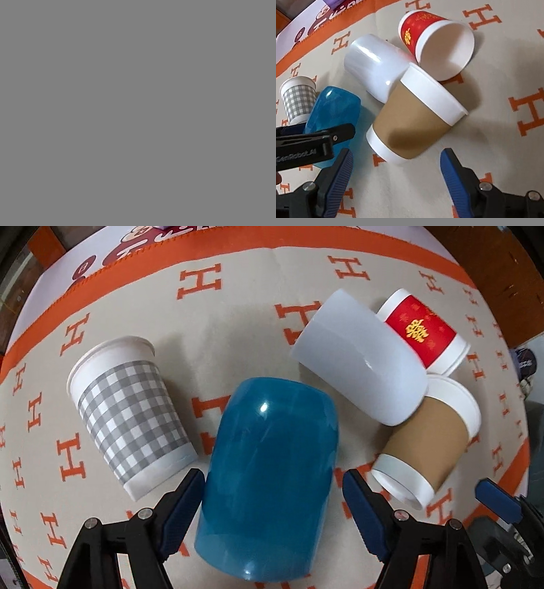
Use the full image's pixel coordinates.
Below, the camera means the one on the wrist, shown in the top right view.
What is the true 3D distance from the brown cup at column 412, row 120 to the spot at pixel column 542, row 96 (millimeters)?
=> 144 mm
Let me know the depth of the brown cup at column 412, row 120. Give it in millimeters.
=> 148 mm
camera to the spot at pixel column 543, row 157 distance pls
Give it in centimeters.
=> 13.7 cm
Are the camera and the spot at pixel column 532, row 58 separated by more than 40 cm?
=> no
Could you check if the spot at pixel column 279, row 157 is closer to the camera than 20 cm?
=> yes
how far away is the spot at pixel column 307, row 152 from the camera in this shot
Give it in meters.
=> 0.123 m
